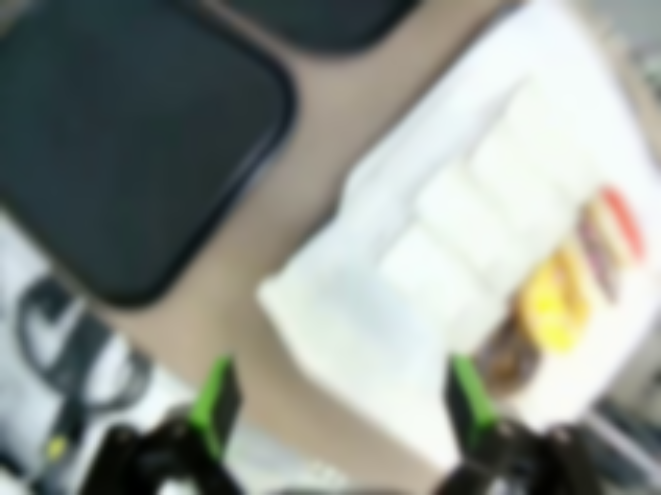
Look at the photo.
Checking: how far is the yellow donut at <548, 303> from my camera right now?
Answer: 25.7cm
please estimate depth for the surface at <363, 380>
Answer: 27.7cm
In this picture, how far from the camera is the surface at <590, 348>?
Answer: 26.5cm
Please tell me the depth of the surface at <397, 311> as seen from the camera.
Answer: 27.1cm
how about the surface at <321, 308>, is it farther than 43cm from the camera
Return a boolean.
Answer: false
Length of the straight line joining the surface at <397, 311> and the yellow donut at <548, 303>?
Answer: 12.2cm
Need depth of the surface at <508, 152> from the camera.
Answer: 25.2cm
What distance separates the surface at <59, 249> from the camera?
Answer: 25.7cm
